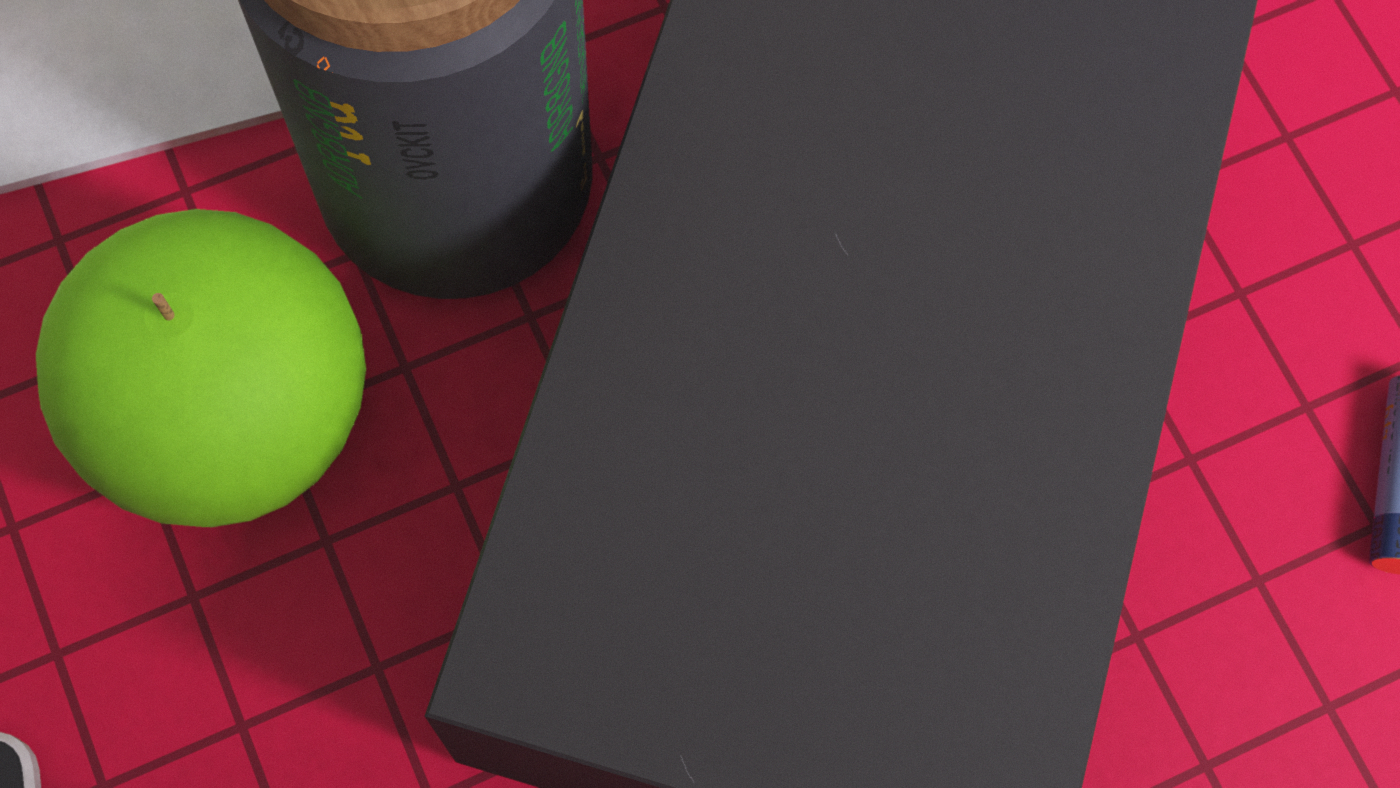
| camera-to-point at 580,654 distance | 39.4 cm. |
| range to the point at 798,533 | 40.3 cm. |
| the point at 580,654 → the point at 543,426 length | 5.1 cm. |
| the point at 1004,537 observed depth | 40.4 cm. |
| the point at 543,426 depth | 41.0 cm. |
